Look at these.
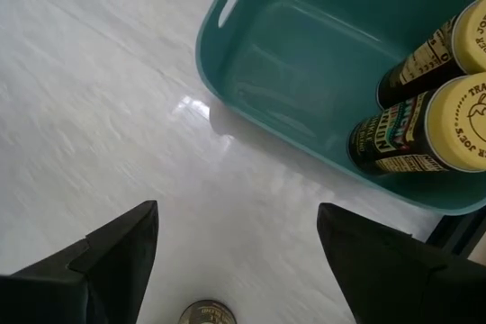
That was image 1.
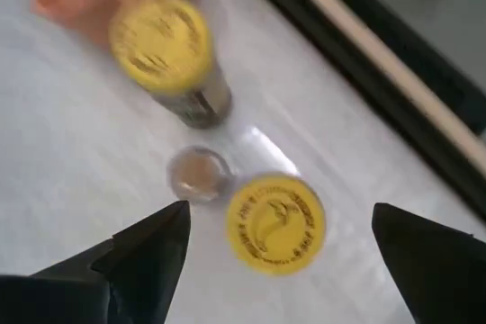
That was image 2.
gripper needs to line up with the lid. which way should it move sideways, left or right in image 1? right
